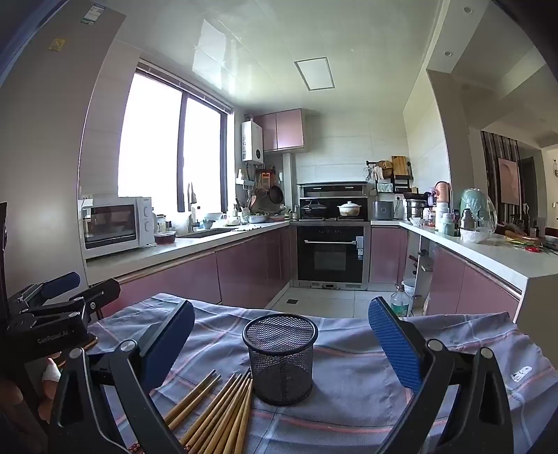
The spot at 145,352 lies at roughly 0.06 meters from the camera.
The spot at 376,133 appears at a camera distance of 2.41 meters.
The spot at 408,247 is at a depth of 1.79 meters.
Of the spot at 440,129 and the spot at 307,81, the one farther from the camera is the spot at 307,81.
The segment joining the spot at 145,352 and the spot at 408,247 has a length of 2.15 meters.
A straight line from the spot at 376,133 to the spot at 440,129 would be 1.31 meters long.
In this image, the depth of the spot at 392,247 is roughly 2.07 meters.
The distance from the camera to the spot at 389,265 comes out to 2.12 meters.
